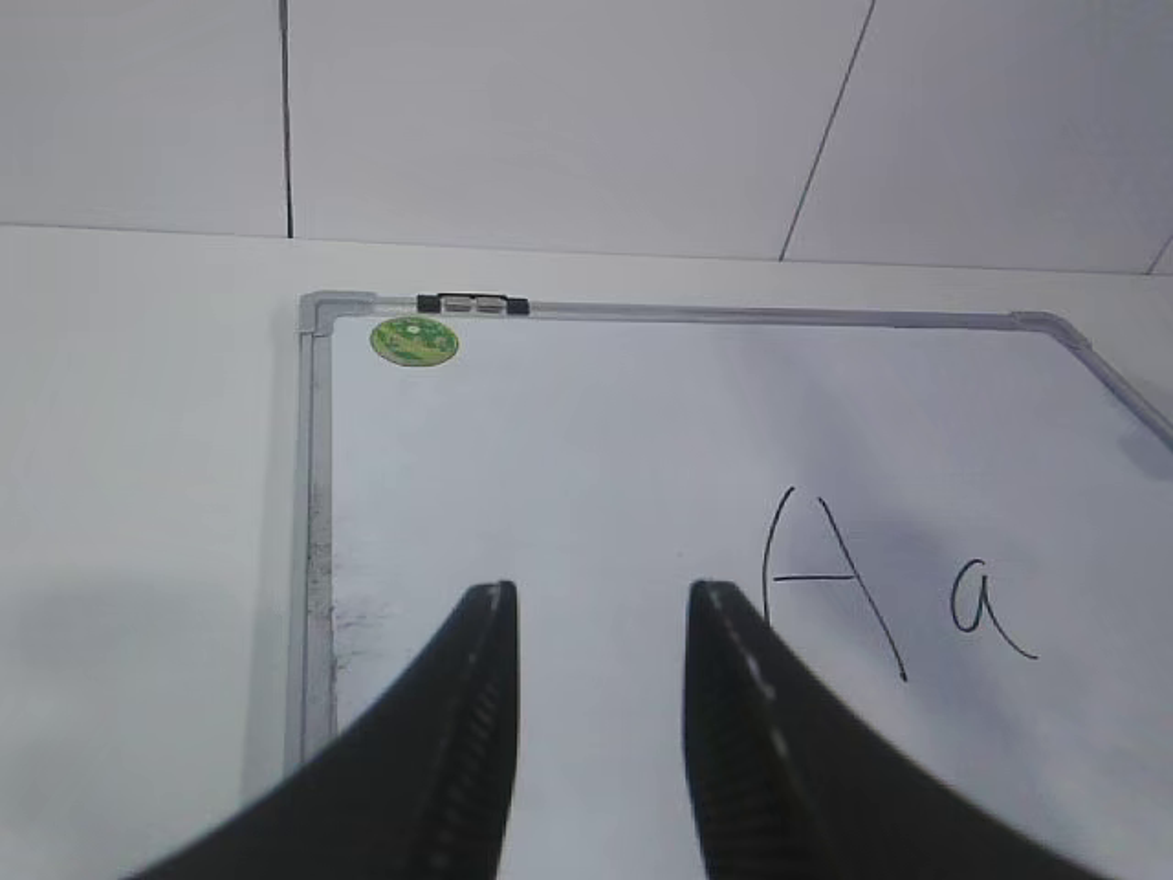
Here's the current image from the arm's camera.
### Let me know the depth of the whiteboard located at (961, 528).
roughly 20.9 in

